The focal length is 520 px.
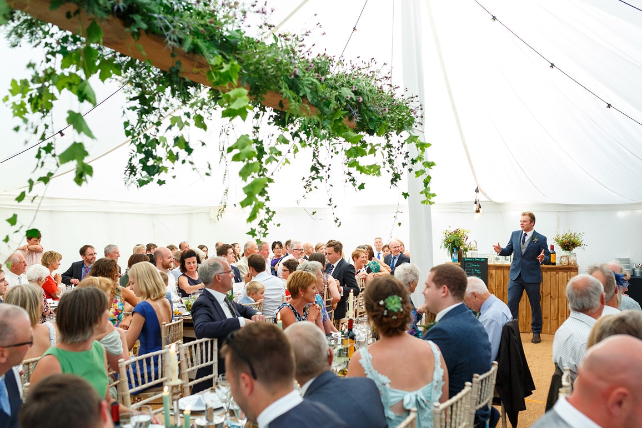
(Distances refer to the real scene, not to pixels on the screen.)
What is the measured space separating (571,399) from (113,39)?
2087 mm

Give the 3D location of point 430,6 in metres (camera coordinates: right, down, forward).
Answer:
(1.36, -2.59, 6.47)

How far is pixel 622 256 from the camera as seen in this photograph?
10670 mm

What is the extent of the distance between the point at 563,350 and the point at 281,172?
8526 millimetres

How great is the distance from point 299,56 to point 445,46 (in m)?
4.98

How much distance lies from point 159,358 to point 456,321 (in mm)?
2111

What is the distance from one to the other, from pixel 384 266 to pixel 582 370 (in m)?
7.25

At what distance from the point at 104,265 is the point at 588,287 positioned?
180 inches

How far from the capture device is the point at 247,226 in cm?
1505

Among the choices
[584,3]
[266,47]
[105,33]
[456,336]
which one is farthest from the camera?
[584,3]

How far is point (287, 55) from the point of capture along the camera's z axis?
2662 mm

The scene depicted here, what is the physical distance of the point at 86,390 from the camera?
54.7 inches

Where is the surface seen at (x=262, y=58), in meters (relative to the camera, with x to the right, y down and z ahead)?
(-0.28, -0.75, 2.50)

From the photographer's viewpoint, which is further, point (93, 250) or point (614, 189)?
point (614, 189)

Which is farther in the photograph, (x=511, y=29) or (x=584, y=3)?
(x=511, y=29)

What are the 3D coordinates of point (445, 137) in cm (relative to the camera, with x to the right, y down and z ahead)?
(222, -135, 922)

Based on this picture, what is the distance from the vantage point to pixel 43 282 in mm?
6102

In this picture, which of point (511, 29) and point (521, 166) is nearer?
point (511, 29)

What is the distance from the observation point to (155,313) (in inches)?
178

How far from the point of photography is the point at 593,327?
98.9 inches

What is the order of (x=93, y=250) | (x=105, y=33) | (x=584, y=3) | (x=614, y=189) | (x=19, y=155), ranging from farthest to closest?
(x=614, y=189) > (x=93, y=250) > (x=19, y=155) > (x=584, y=3) > (x=105, y=33)

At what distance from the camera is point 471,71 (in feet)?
23.9

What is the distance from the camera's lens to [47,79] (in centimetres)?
191
